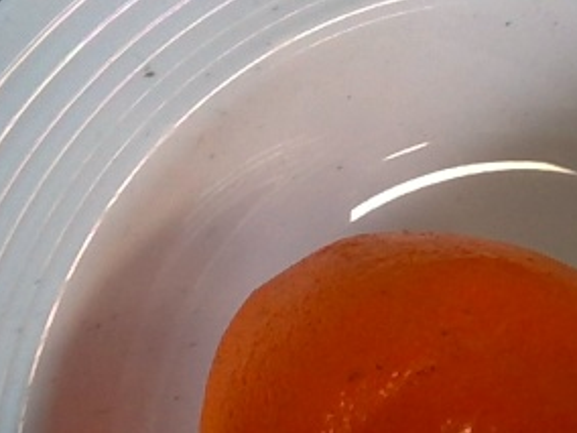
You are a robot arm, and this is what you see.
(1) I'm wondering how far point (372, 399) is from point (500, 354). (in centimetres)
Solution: 1.3 centimetres
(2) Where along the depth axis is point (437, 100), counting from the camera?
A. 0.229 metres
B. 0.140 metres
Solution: B
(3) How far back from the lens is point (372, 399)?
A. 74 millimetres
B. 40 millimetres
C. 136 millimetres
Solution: A
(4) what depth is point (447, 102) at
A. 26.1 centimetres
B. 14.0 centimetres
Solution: B
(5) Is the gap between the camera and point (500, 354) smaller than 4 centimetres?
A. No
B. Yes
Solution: A
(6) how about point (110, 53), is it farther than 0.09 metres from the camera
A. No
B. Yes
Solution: B
